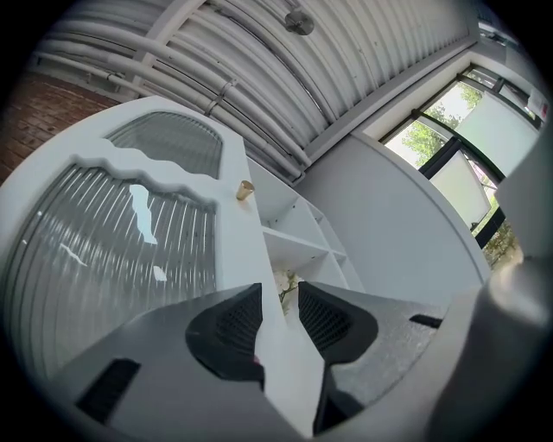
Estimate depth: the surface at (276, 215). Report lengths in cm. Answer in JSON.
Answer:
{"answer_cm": 70.7}
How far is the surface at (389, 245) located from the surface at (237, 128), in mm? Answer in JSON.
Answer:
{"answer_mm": 1401}
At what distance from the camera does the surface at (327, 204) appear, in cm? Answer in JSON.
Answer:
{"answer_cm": 123.0}
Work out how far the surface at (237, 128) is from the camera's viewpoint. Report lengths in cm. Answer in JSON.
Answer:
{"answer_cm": 81.3}
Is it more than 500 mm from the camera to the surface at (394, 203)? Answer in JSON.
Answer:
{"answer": true}
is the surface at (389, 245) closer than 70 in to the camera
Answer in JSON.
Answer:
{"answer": true}
